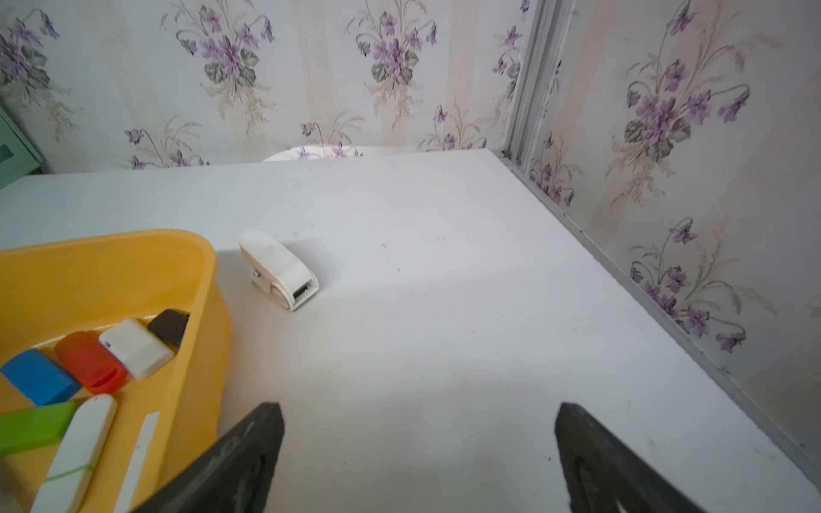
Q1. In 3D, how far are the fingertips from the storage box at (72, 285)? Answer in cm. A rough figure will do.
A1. 24

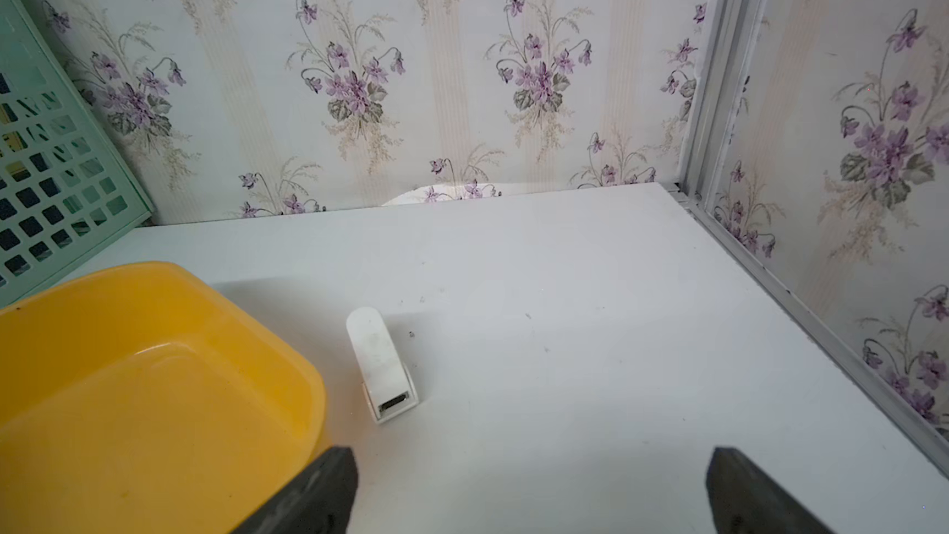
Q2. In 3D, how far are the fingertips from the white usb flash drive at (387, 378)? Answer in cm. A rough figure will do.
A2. 15

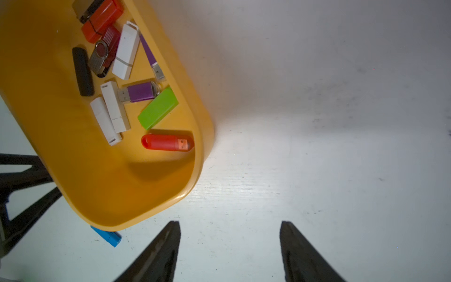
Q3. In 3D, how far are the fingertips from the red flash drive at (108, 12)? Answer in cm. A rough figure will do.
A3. 23

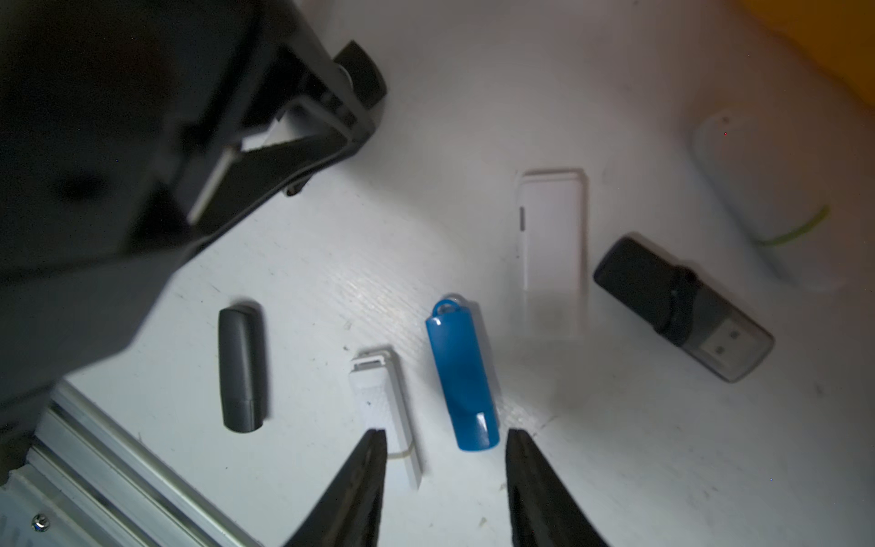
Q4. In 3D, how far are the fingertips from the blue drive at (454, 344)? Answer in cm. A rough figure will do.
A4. 3

